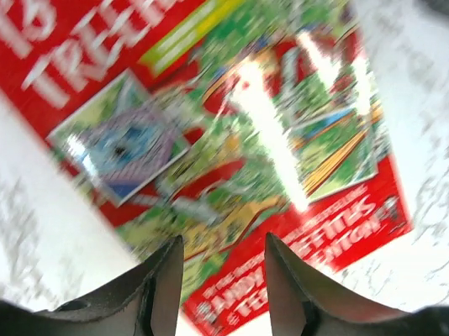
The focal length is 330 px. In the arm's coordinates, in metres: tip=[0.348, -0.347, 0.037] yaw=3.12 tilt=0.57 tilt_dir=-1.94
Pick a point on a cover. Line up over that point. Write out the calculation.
Cover: pixel (230, 126)
Where the gripper would land: (219, 235)
Error right in the picture ≈ 0.004 m
Error up in the picture ≈ 0.052 m
Picture right, in the arm's axes = (cos(yaw), sin(yaw)) = (cos(3.12), sin(3.12)) = (-1.000, 0.022)
Picture up, in the arm's axes = (-sin(yaw), cos(yaw)) = (-0.022, -1.000)
Move = error right × picture right + error up × picture up = 0.004 × (-1.000, 0.022) + 0.052 × (-0.022, -1.000) = (-0.005, -0.052) m
Goal = tip + move = (0.348, -0.347) + (-0.005, -0.052) = (0.343, -0.399) m
Length of the move = √((-0.005)² + (-0.052)²) = 0.052 m
Lined up before the move (within 0.02 m)? 0.052 ≥ 0.02, so no
